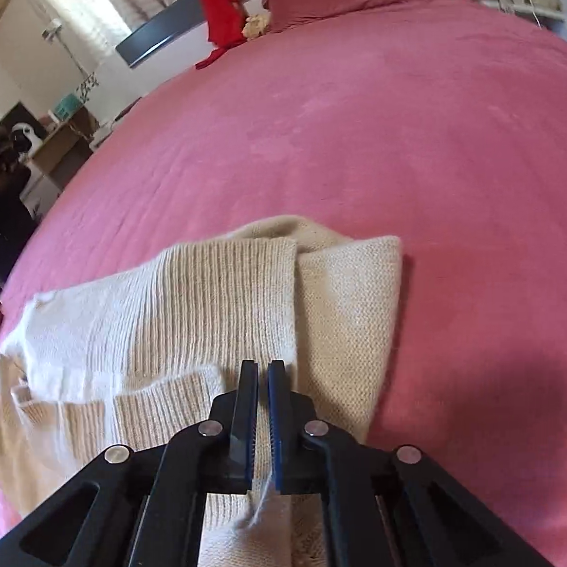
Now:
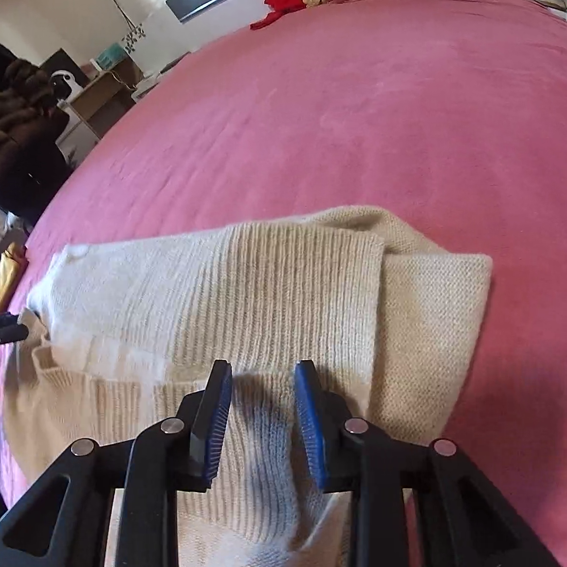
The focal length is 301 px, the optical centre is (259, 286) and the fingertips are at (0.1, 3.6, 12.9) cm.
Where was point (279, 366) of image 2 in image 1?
[211, 364]
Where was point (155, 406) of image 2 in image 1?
[116, 417]
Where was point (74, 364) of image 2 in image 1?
[49, 396]
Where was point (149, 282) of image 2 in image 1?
[106, 312]
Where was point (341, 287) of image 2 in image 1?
[260, 288]
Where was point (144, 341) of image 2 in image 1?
[104, 364]
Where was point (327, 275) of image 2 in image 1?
[247, 279]
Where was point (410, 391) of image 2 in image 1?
[333, 370]
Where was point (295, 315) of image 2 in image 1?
[222, 318]
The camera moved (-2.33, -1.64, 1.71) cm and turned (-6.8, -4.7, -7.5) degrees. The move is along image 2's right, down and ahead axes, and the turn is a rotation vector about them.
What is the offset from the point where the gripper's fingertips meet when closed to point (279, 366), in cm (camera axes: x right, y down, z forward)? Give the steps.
Same point in image 1: (211, 364)
Lens distortion: small
With the camera's turn undone = (211, 364) rotated by (6.8, 4.7, 7.5) degrees = (230, 321)
Disparity in x = 230 - 279 = -49 px
Pixels from centre = 230 - 259 = -29 px
Depth = (focal length × move right - pixels from centre × move ahead) / disparity = (301 × (-2.33) - (-29) × 1.71) / (-49) = (-701.33 - (-49.59)) / (-49) = -651.74 / (-49) = 13.3 cm
Right of the camera = (x - centre x) × depth / focal length = (279 - 259) × 13.3 / 301 = 0.9 cm
Down from the camera = (y - centre y) × depth / focal length = (366 - 286) × 13.3 / 301 = 3.5 cm
Offset = (right, down, depth) - fingertips = (0.9, 3.5, 13.3) - (0.1, 3.6, 12.9) = (0.8, -0.1, 0.4) cm
Would the fingertips close on that exact spot? yes
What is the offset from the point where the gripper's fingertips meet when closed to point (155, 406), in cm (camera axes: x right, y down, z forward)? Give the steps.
Same point in image 1: (116, 417)
Lens distortion: too large to triangulate
Depth ≈ 16.1 cm
Right of the camera ≈ -6.2 cm
Down from the camera ≈ 7.1 cm
Offset = (right, down, depth) - fingertips = (-6.2, 7.1, 16.1) - (0.1, 3.6, 12.9) = (-6.3, 3.5, 3.2) cm
Would the fingertips close on that exact spot? no
